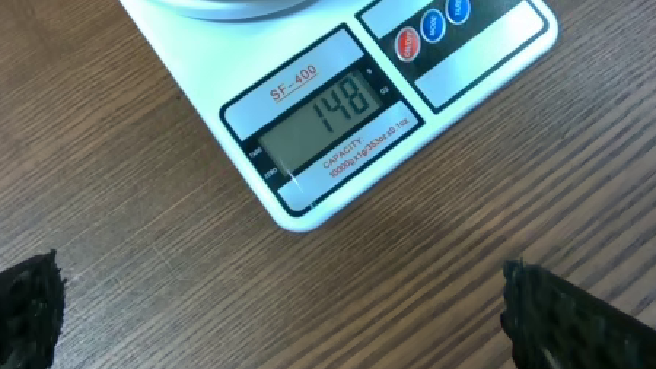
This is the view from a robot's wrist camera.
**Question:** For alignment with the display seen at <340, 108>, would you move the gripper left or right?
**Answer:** Aligning the TCP with the display seen at <340, 108> requires a shift to the right.

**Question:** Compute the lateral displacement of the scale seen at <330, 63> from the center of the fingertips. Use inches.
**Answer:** Centering the tool tip on the scale seen at <330, 63> calls for a sideways translation of 0.6 in right.

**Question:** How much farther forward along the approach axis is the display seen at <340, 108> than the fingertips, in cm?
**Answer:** Looking down the gripper's axis, the fingertips are behind the display seen at <340, 108> by 10.9 cm.

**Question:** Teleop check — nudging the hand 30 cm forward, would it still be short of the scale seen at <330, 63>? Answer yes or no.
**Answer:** no

